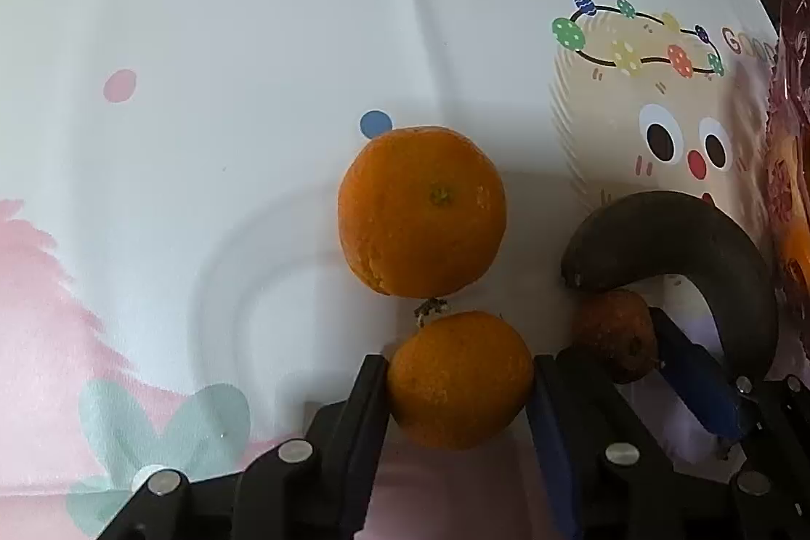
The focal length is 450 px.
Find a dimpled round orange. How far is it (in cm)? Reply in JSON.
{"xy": [460, 380], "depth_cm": 9.8}
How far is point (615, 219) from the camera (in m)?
0.14
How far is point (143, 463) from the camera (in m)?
0.10
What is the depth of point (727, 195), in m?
0.20
